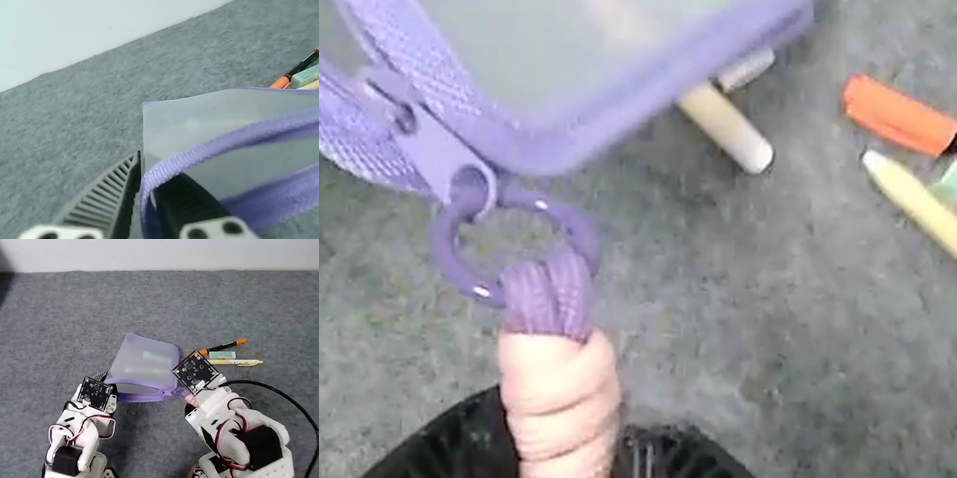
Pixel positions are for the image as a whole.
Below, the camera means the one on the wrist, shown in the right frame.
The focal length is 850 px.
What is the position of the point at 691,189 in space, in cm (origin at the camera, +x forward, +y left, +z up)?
(29.1, -1.8, 1.7)

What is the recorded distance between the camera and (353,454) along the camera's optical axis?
9.98 inches

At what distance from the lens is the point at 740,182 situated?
0.968 ft

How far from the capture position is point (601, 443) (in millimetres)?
121

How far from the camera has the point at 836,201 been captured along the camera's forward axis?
0.987 feet

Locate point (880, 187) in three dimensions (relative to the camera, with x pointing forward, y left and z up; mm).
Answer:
(303, -86, 18)

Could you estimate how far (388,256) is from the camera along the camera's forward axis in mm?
265

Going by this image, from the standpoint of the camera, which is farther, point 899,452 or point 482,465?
point 899,452

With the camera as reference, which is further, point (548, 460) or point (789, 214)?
point (789, 214)

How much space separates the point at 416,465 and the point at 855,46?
252 mm

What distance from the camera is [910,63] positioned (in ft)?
1.042

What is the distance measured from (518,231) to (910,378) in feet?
0.473

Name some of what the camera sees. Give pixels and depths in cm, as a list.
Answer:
- pink pull charm (558, 376): 11.7 cm

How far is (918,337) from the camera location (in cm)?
29.8

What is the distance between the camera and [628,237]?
0.283 meters

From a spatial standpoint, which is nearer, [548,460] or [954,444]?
[548,460]

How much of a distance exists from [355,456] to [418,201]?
8.1 centimetres

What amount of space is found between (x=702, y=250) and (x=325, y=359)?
0.411 ft
